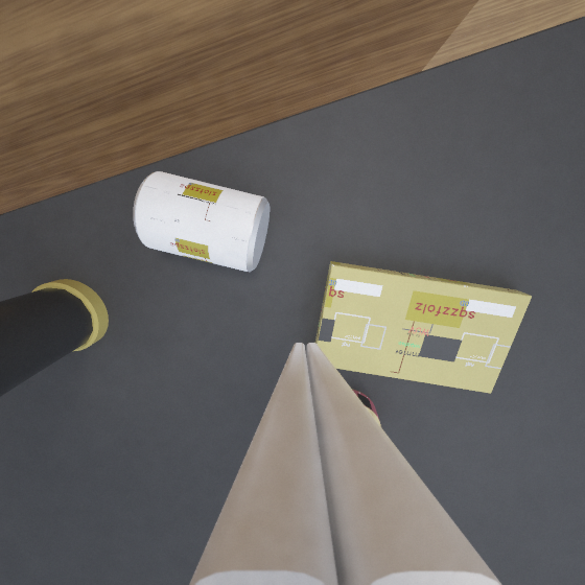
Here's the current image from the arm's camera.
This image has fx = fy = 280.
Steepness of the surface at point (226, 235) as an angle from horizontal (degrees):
2°
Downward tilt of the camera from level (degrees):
73°
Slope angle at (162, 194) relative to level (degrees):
31°
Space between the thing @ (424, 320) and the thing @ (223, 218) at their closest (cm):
7.7 centimeters
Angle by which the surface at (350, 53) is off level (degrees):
90°
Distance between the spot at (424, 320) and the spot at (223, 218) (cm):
23.5 centimeters
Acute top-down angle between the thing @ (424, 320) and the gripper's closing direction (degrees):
8°
